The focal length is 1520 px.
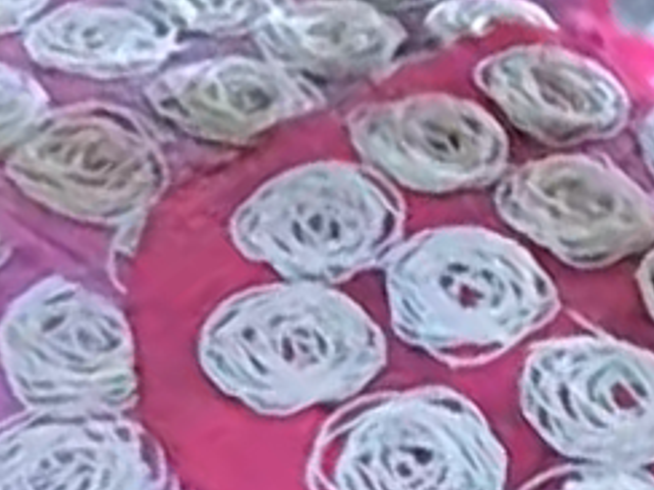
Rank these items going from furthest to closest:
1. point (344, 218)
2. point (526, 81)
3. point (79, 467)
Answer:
point (526, 81), point (344, 218), point (79, 467)

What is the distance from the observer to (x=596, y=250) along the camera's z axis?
65.4 centimetres

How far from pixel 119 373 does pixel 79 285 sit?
0.05 meters

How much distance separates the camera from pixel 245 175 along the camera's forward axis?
2.232 feet

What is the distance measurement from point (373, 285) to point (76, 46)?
0.715 ft

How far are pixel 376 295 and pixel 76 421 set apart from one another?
12.8 cm

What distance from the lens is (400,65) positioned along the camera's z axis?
741 millimetres

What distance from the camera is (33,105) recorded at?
27.84 inches

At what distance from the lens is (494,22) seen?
775 mm

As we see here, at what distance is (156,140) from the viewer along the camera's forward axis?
2.292ft

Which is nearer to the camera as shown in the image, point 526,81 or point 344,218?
point 344,218

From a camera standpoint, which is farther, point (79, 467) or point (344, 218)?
point (344, 218)

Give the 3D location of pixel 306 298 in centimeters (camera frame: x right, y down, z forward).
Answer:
(-0.8, 2.2, 62.2)

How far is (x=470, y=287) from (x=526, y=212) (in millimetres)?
59

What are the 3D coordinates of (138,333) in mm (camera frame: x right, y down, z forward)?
(-74, 35, 615)

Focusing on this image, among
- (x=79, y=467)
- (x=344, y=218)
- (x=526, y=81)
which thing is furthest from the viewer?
(x=526, y=81)

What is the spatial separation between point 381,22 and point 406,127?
0.344 feet

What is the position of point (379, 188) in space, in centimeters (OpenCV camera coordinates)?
(2.3, -2.5, 66.5)

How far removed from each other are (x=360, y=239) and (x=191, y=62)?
152 millimetres

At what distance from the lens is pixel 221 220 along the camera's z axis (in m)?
0.66

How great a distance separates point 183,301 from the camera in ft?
2.05

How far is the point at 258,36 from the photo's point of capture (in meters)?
0.76
